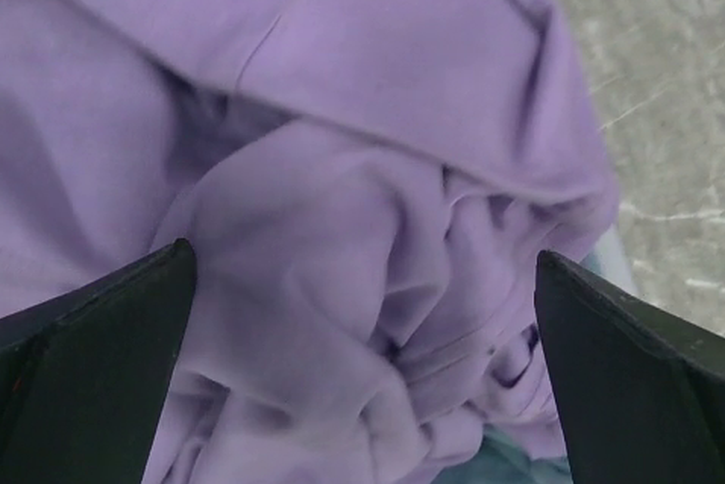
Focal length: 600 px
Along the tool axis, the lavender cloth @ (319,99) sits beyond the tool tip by 5 centimeters.
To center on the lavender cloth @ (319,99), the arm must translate left.
